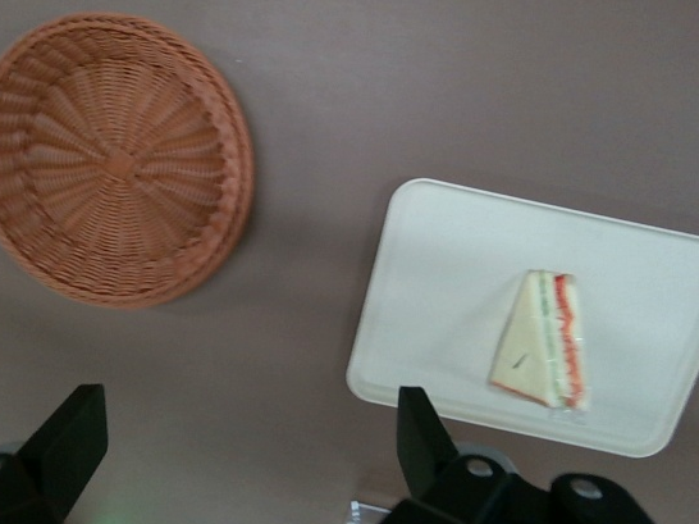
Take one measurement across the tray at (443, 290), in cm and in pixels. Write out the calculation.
Physical span ≈ 26.8 cm
Opposite edges: (510, 431), (557, 207)
Span in the image = √((557 - 510)² + (431 - 207)²) = 229 px
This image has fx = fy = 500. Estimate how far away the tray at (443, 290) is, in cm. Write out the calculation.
Distance = focal length · physical span / span in the image = 500 · 26.8 / 229 = 58.5 cm
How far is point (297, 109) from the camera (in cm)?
52.3
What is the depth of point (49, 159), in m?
0.538
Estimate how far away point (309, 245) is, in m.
0.553
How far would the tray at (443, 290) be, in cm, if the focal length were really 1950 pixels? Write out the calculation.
Distance = focal length · physical span / span in the image = 1950 · 26.8 / 229 = 228.2 cm
